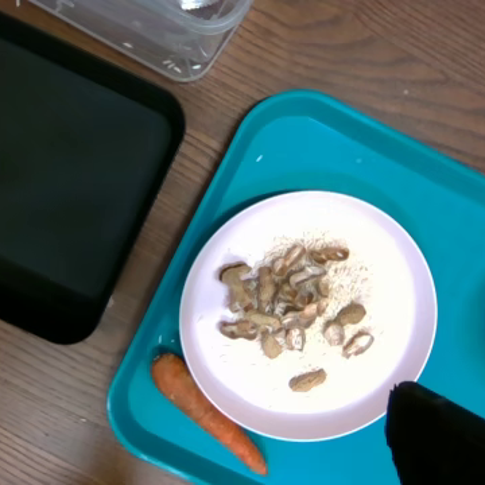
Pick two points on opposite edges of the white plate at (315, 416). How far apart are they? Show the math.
Actual size ~ 18.4 cm
Edge pixels: (216, 406), (397, 225)
Apparent size = sqrt((397 - 216)**2 + (406 - 225)**2) = 256 px
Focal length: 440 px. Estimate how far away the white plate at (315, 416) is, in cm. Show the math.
Distance = focal length * actual size / apparent size = 440 * 18.4 / 256 = 31.6 cm
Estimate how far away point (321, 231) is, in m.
0.318
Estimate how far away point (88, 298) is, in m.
0.333
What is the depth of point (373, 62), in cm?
31.7
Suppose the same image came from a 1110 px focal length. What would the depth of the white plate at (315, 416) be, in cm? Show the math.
Distance = focal length * actual size / apparent size = 1110 * 18.4 / 256 = 79.8 cm
